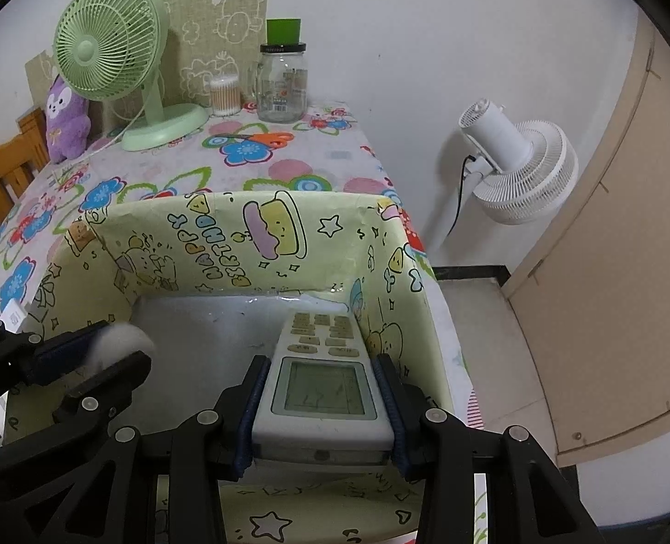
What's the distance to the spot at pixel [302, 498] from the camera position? 7.7 centimeters
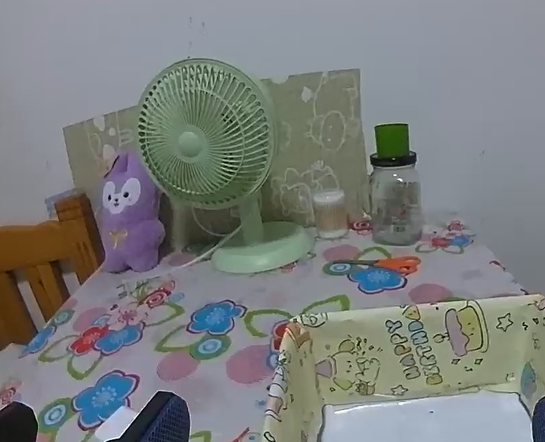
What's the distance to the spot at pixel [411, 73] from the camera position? 66.5 centimeters
